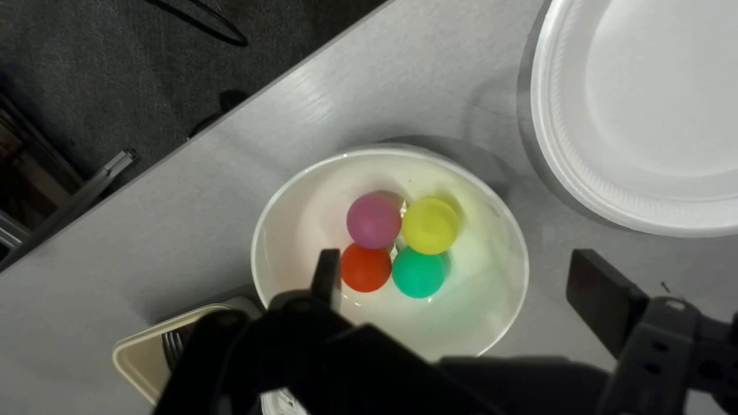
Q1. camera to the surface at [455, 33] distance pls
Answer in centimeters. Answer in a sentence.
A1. That's 27.0 cm.

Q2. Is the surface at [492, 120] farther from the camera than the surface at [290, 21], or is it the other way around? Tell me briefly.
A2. The surface at [290, 21].

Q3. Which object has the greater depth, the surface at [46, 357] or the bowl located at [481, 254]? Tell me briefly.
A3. The surface at [46, 357], by depth.

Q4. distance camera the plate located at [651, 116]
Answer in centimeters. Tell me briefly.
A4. 27.9 cm, roughly.

